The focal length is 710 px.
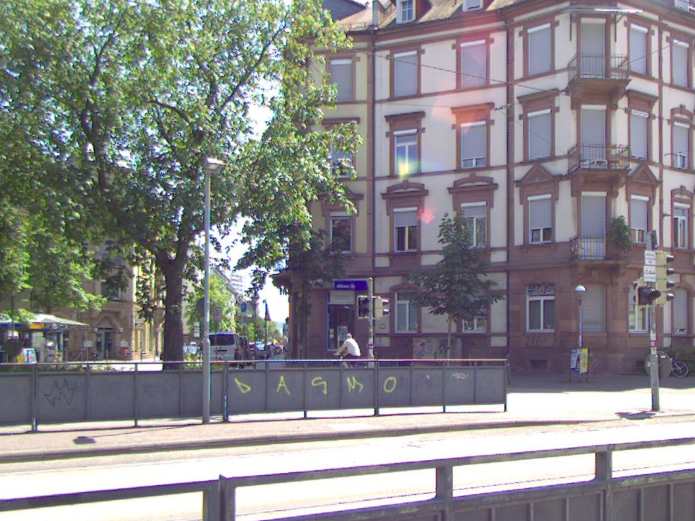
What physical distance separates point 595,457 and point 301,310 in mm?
23316

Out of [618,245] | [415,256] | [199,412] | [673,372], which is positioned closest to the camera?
[199,412]

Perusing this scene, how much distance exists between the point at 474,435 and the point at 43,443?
593 centimetres

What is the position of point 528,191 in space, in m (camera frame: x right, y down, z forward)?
(7.99, -2.92, 31.19)

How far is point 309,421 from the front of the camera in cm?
1076

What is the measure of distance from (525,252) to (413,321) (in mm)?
6148

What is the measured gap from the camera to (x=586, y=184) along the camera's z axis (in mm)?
30106

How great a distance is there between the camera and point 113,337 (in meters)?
66.2

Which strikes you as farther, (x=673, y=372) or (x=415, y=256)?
(x=415, y=256)

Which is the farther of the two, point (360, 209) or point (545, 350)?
point (360, 209)

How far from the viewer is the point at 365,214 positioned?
34.7 metres

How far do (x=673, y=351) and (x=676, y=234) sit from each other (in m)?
6.35

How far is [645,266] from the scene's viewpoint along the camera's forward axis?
14977 millimetres

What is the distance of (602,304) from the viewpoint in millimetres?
29629

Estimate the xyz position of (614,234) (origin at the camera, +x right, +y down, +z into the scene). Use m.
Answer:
(11.11, -1.05, 29.00)

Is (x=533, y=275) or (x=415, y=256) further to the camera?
(x=415, y=256)

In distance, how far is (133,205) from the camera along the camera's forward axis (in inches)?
734

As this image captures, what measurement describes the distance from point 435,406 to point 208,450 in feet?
18.1

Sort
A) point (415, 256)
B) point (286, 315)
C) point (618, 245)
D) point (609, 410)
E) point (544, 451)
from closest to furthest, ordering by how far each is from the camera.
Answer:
point (544, 451)
point (609, 410)
point (618, 245)
point (415, 256)
point (286, 315)

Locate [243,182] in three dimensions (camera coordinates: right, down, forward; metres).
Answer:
(-2.72, -1.96, 19.16)

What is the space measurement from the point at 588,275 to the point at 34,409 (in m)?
24.4

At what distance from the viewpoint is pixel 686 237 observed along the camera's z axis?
3222 cm

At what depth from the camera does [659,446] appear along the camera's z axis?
918 centimetres
